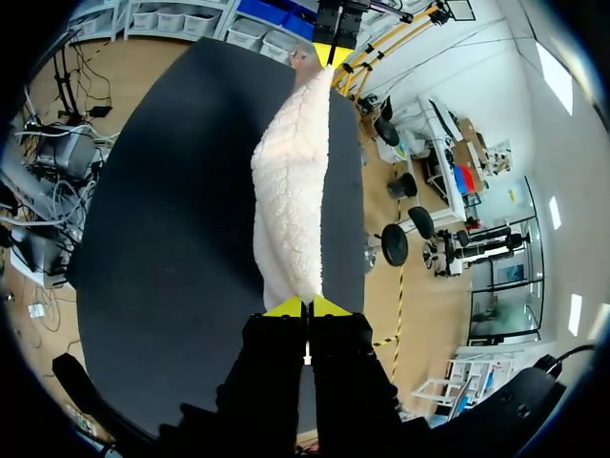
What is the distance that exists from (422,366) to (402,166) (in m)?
2.520

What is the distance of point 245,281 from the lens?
0.360 metres

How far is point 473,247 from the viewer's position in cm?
187.6

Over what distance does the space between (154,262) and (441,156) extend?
194.1 centimetres

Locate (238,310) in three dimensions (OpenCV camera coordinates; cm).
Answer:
(-13.3, 15.7, 33.8)

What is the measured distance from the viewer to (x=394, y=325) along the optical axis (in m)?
1.605

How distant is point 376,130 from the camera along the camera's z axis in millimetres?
1337

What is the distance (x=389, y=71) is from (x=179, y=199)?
2.294 m

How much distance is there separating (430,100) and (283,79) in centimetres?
191.4

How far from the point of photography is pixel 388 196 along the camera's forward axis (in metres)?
1.878

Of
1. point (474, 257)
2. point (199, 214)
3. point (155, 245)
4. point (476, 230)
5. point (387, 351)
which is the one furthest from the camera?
point (476, 230)

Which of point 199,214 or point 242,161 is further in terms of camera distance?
point 242,161

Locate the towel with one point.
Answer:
[291, 182]

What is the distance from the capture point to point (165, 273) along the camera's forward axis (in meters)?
0.282

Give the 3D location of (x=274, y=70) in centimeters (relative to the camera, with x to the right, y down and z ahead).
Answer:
(-12.3, -54.0, 53.0)

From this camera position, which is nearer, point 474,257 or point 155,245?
point 155,245

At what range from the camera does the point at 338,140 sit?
0.594 metres

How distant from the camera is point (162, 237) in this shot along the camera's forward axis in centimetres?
29.3
